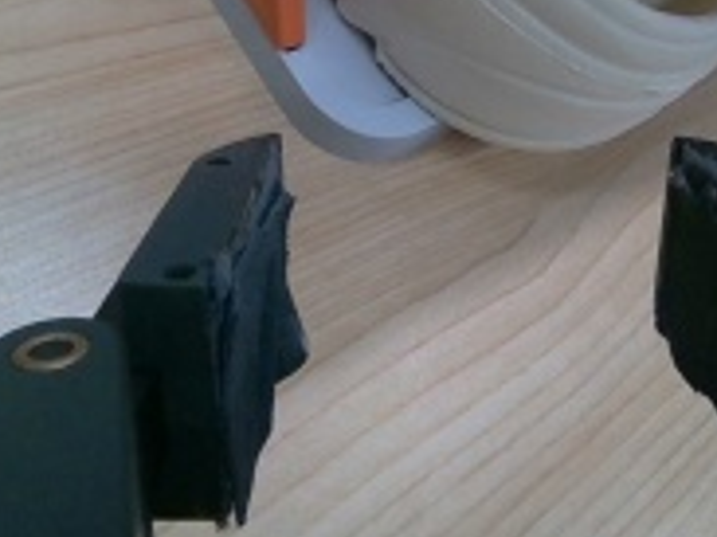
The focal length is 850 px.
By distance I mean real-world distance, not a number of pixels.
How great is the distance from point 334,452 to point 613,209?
4.22 inches

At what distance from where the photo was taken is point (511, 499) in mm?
189

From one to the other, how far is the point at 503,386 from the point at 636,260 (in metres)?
0.059

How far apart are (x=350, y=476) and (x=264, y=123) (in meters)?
0.082

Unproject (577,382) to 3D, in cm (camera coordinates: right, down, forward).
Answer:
(5.3, 2.7, 20.7)

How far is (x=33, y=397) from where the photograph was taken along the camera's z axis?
66mm

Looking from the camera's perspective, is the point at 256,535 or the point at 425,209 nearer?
the point at 256,535

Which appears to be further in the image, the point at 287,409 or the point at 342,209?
the point at 342,209

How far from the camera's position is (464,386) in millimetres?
194

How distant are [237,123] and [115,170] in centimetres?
3.1

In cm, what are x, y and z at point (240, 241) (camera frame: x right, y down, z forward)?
(-1.1, -0.3, 8.4)

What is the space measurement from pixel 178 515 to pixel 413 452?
0.108 meters

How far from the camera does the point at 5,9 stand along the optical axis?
18.4cm

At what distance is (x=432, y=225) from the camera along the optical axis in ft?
0.680

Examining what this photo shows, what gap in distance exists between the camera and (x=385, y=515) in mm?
177

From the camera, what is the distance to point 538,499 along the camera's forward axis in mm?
191

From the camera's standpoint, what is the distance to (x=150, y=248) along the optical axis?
7.9 cm

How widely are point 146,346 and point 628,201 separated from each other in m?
0.188

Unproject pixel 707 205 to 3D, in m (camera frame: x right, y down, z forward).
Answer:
(0.039, -0.007, 0.094)

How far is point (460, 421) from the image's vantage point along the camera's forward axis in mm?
191
